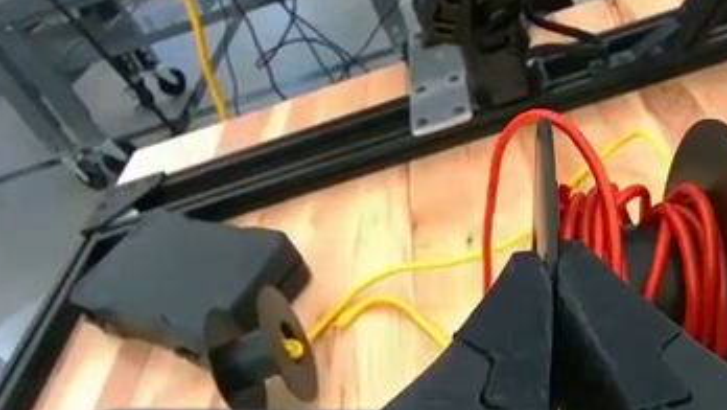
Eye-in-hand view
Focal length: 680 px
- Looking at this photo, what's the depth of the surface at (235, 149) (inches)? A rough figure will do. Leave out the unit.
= 27
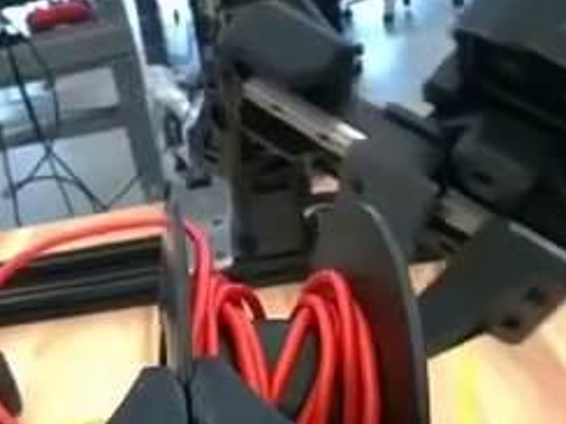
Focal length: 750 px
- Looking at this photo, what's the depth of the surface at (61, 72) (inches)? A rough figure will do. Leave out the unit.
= 75
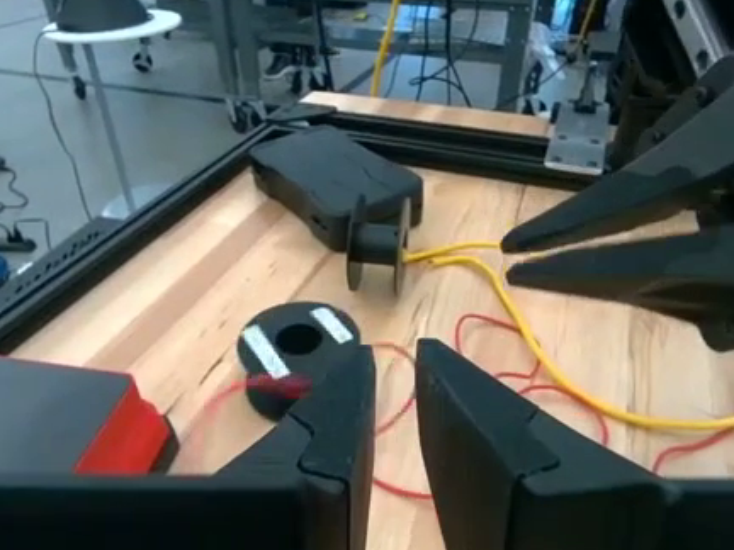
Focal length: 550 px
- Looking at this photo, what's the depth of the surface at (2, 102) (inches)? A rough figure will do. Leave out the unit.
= 113
